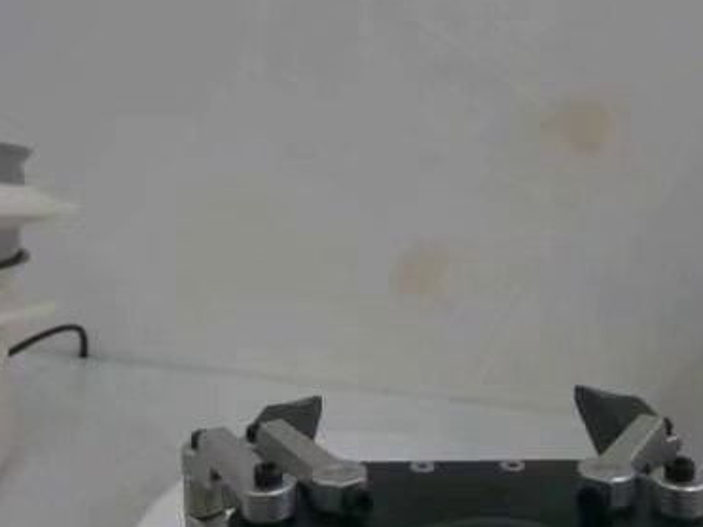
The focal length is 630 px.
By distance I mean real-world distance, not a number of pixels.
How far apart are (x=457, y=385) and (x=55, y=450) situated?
399 mm

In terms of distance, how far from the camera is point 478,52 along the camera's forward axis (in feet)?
2.192

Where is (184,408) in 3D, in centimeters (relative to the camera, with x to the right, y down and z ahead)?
(-15.3, 13.5, 60.4)

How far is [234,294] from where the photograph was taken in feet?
2.341

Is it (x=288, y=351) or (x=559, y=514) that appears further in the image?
(x=288, y=351)

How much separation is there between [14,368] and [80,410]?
14.2 centimetres

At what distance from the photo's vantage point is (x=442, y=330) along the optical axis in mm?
698

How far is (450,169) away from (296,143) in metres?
0.171

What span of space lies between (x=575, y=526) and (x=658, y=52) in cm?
65.6

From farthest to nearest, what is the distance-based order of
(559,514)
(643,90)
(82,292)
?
1. (82,292)
2. (643,90)
3. (559,514)

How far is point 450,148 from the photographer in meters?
0.680

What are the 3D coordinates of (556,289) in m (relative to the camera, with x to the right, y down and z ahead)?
(0.231, 0.029, 0.683)

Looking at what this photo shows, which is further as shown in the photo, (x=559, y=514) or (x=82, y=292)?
(x=82, y=292)

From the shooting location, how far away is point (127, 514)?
419 millimetres

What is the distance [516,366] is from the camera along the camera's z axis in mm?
695

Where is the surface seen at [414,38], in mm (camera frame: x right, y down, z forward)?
(69, -244, 673)

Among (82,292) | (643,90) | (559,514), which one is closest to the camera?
(559,514)

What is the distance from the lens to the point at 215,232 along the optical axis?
27.95 inches

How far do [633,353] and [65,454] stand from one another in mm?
569

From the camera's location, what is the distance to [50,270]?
2.387ft

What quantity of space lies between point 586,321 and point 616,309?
3.7 cm

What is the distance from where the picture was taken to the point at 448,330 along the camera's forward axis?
0.698 metres

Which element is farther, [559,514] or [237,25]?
[237,25]
